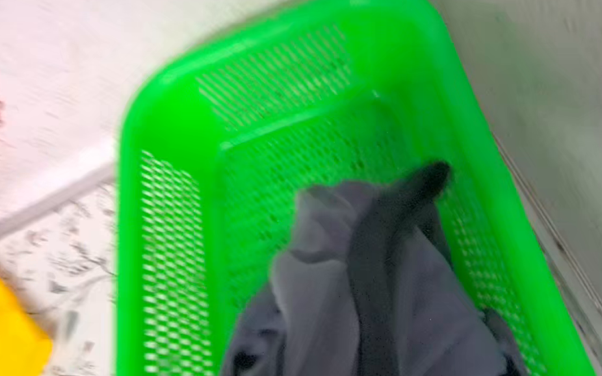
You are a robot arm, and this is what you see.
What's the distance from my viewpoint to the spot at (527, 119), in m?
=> 0.330
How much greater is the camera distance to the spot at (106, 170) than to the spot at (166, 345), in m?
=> 0.169
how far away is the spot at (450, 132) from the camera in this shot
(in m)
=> 0.287
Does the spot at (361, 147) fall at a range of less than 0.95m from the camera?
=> Yes.
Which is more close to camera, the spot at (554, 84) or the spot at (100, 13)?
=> spot at (554, 84)
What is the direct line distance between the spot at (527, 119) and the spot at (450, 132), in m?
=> 0.085
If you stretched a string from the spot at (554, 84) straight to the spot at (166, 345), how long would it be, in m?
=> 0.310
